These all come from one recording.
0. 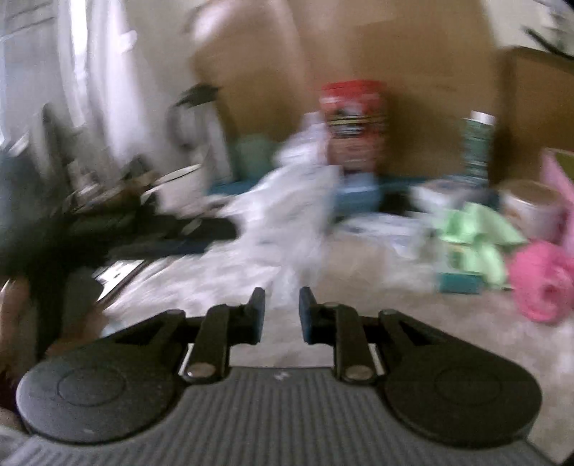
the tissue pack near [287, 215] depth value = 256 mm.
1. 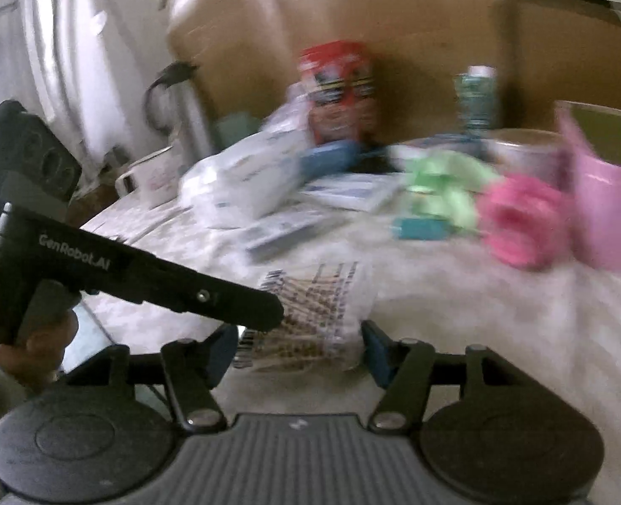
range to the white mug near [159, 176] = 466 mm.
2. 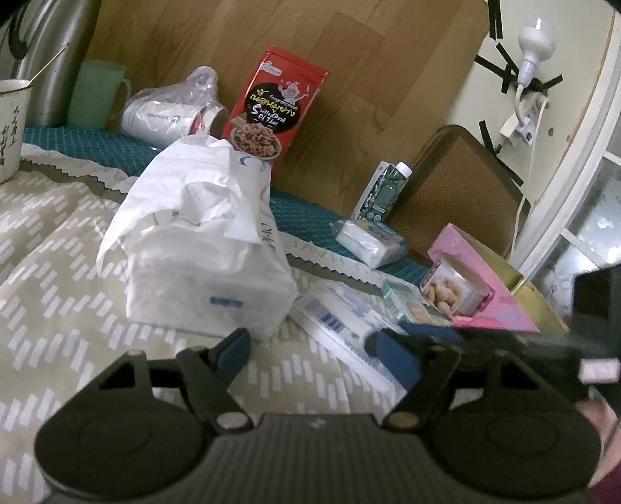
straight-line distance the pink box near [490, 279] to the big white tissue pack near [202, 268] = 354 mm.
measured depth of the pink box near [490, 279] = 338 mm.
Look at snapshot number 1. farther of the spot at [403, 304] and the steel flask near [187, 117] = The steel flask near [187, 117].
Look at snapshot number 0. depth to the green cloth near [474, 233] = 203 mm.
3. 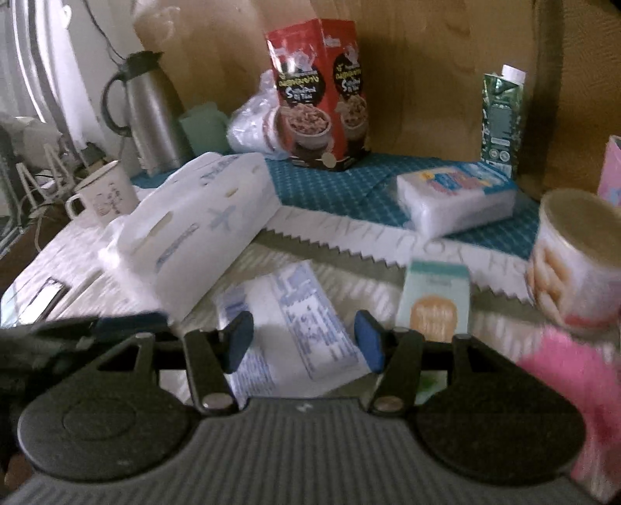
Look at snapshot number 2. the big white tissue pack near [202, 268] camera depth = 119 mm.
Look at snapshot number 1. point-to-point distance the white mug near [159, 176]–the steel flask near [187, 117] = 222 mm.
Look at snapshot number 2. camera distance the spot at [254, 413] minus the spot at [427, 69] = -255 mm.
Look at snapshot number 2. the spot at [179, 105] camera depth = 305 mm.
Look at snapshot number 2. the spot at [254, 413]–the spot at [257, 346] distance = 42 mm.
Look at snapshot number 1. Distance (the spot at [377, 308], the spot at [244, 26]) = 657 mm.
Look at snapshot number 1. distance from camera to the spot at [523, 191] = 164 mm.
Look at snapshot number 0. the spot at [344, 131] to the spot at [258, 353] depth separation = 230 mm.
